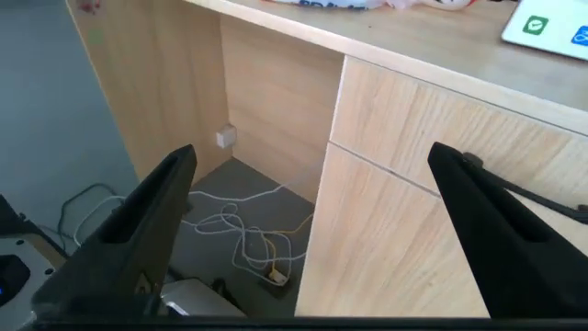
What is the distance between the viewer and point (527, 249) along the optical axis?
0.07m

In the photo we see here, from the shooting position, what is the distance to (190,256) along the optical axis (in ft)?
3.84

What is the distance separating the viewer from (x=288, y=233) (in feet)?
4.00

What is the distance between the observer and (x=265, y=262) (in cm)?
114.0

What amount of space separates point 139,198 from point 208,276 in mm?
1133

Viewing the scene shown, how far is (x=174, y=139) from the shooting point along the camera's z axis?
3.856 ft

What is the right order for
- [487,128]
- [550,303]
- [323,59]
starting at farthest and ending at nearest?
[323,59] > [487,128] > [550,303]

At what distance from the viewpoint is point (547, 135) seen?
255mm

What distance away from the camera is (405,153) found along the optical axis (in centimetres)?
34.5

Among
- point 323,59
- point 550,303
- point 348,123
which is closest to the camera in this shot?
point 550,303

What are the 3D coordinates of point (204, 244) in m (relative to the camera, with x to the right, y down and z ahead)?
(-0.352, 0.305, 1.199)

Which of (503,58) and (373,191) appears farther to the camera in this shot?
(373,191)

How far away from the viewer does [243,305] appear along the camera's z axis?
3.452 feet

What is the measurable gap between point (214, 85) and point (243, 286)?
30.54 inches

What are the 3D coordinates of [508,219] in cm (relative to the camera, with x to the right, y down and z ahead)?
(6.1, 1.5, 8.6)

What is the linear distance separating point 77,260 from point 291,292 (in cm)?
108.6

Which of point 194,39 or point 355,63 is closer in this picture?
point 355,63

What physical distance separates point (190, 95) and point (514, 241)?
3.892ft

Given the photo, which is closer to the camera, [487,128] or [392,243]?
[487,128]

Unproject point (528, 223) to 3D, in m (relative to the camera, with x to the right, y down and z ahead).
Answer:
(0.064, 0.015, 0.082)

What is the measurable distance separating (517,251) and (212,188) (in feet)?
4.51

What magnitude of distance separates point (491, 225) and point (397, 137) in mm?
266

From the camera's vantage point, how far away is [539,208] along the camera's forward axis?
291 mm
